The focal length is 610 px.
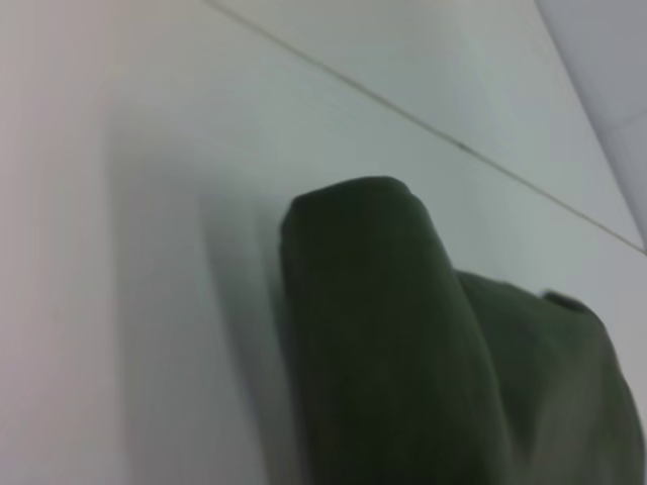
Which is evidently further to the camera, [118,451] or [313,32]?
[313,32]

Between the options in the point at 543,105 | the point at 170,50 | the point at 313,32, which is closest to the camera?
the point at 170,50

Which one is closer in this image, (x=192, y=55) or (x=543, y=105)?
(x=192, y=55)

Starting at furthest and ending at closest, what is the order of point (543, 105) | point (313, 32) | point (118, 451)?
point (543, 105)
point (313, 32)
point (118, 451)

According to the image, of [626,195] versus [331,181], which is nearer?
[331,181]

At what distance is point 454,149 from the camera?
17.79 inches

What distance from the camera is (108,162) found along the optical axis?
0.213m

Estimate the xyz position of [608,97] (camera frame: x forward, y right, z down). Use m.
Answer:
(0.819, 0.384, -0.195)

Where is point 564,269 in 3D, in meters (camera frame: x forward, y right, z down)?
(0.511, 0.204, 0.020)

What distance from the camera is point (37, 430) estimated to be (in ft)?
0.520

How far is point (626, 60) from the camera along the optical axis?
80.9 cm

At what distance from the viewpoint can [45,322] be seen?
172 millimetres

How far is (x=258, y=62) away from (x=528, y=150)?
13.85 inches

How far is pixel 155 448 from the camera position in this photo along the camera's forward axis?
179 mm

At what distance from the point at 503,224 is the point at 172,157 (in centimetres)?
29.4

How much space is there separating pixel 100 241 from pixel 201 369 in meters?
0.052

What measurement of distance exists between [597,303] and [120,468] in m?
0.470

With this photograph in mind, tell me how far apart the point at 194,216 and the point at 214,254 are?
0.016 meters

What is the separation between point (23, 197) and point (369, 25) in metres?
0.314

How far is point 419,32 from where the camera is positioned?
1.652ft

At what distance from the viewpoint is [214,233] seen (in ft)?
0.772

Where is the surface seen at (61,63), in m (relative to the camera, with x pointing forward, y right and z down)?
(0.219, -0.090, -0.064)

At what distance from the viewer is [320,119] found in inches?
13.06
